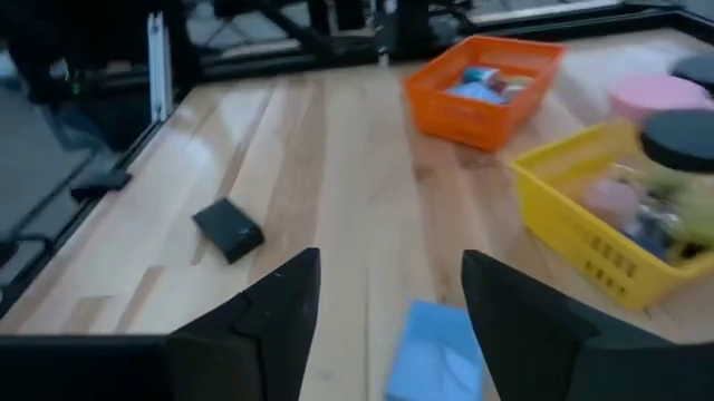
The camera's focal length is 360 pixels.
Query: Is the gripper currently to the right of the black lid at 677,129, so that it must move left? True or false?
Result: False.
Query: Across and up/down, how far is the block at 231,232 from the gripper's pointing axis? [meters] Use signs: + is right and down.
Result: (-0.110, 0.066)
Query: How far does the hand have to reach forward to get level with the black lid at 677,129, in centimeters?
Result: 7.8
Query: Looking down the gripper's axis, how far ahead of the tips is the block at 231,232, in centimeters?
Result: 16.1
